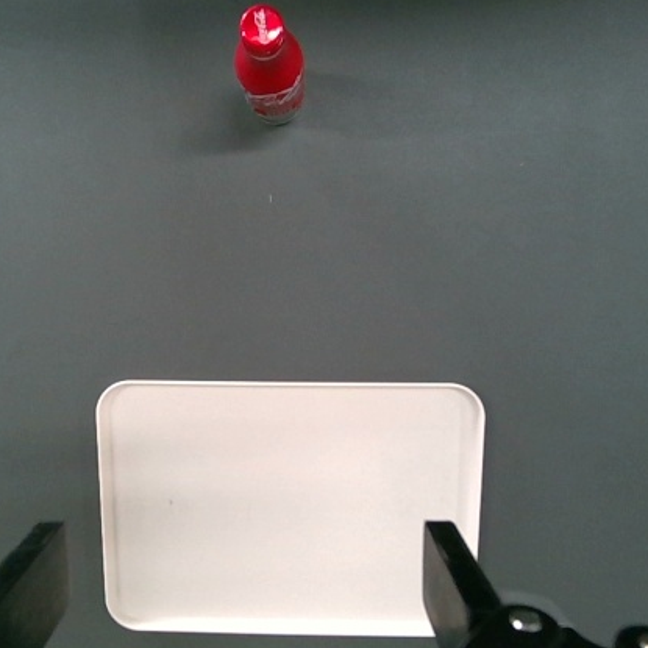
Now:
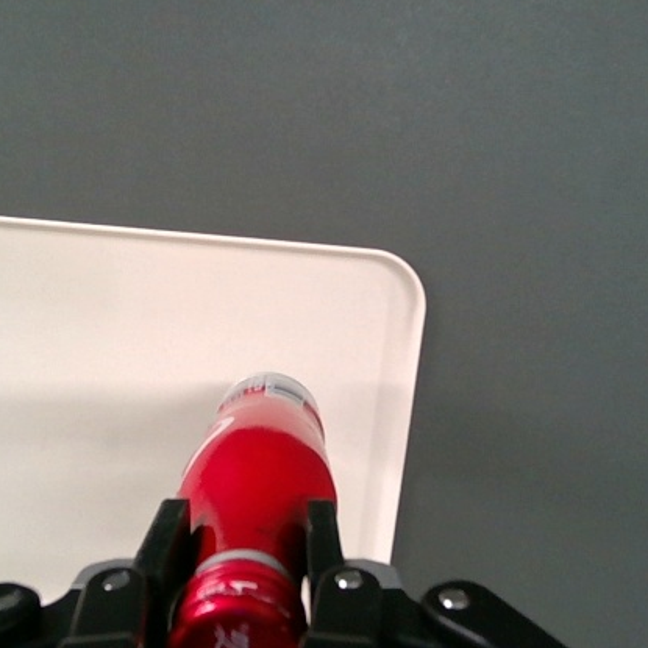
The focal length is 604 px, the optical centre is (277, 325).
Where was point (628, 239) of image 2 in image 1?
[610, 362]
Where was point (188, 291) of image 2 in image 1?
[335, 416]
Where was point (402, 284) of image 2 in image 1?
[468, 402]
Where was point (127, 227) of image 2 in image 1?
[295, 381]
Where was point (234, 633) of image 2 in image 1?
moved
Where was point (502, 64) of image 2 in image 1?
[518, 266]
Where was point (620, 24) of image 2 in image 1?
[589, 236]
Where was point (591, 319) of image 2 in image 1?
[592, 414]
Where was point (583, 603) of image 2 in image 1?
[610, 602]
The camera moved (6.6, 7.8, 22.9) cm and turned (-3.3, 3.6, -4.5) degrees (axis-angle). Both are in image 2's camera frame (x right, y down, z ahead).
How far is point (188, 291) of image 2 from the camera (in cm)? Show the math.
Same point in image 1: (335, 416)
Lens distortion: small
With the camera's turn undone = (335, 416) rotated by (3.3, -3.6, 4.5) degrees = (291, 383)
Shift in x = 291 - 188 = 103 px
Pixels from centre = 291 - 277 = 14 px
Depth = (focal length × move right - pixels from centre × move ahead) / shift = (604 × 6.6 - 14 × 22.9) / 103 = (3986.4 - 320.6) / 103 = 3665.8 / 103 = 35.6 cm
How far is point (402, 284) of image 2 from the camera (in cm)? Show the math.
Same point in image 1: (468, 402)
Lens distortion: small
With the camera's turn undone = (468, 402) rotated by (3.3, -3.6, 4.5) degrees = (421, 379)
Shift in y = 379 - 284 = 95 px
Pixels from centre = 379 - 325 = 54 px
Depth = (focal length × move down - pixels from centre × move ahead) / shift = (604 × 7.8 - 54 × 22.9) / 95 = (4711.2 - 1236.6) / 95 = 3474.6 / 95 = 36.6 cm
